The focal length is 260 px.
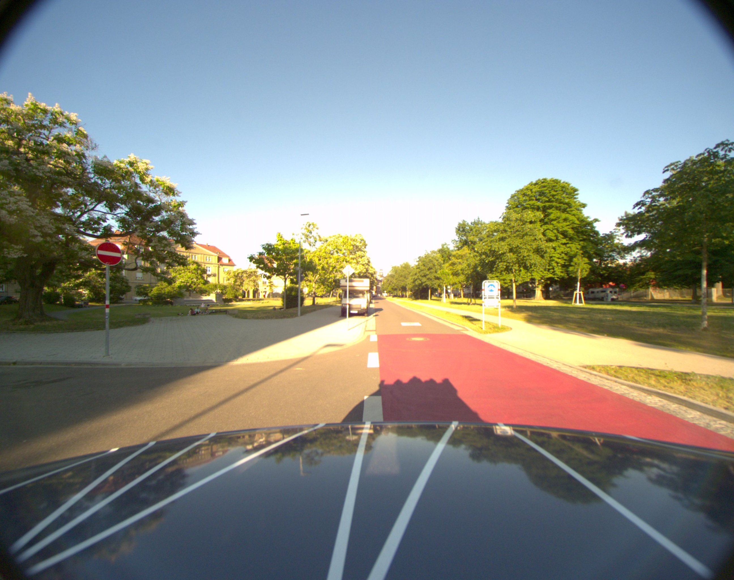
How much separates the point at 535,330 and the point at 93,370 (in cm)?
1482

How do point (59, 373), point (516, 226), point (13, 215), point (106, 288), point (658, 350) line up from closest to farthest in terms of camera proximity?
1. point (59, 373)
2. point (658, 350)
3. point (13, 215)
4. point (516, 226)
5. point (106, 288)

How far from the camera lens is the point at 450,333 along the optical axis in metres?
11.5

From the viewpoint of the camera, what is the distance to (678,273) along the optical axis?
82.0 feet

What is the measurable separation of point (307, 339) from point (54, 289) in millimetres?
23053

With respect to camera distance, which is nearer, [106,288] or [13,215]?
[13,215]

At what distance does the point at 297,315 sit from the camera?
699 inches

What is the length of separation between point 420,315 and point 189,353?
15.4 meters

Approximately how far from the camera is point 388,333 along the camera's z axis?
11485 mm

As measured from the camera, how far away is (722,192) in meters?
7.28

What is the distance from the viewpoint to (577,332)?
10.5 metres

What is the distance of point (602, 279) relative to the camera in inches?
2372

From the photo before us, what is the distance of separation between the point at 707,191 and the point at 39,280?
27.7 metres

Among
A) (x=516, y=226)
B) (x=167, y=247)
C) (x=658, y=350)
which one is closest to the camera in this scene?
(x=658, y=350)

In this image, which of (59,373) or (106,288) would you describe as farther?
(106,288)

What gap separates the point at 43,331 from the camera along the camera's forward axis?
34.0 feet

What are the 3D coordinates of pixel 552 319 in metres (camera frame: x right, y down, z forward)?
(9.87, 1.40, 13.81)

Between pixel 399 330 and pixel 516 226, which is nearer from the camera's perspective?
pixel 399 330

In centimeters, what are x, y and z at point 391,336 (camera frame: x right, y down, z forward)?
(97, 182, 1090)

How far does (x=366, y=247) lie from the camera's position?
59.2 metres

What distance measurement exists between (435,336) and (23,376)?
11.4m

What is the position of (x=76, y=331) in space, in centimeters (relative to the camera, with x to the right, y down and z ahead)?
(-1173, 154, 1035)

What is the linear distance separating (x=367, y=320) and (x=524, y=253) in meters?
11.3
